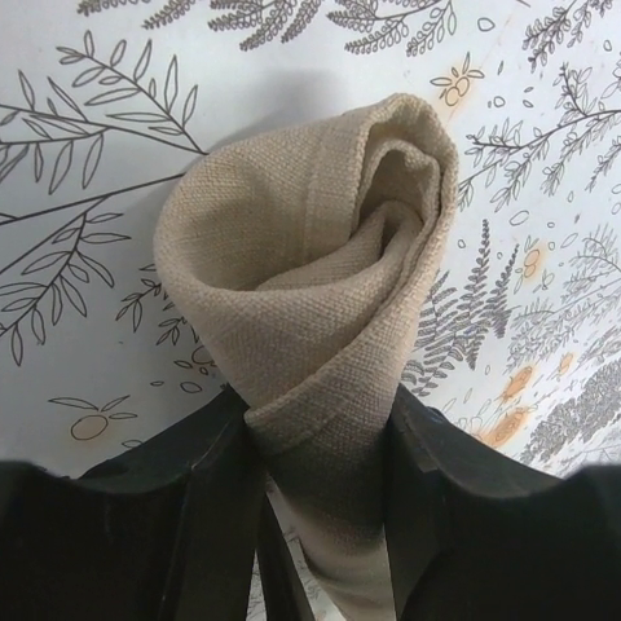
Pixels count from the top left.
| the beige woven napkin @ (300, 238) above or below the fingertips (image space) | above |
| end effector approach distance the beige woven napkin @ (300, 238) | 6 millimeters |
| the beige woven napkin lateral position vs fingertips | left: 4 millimeters |
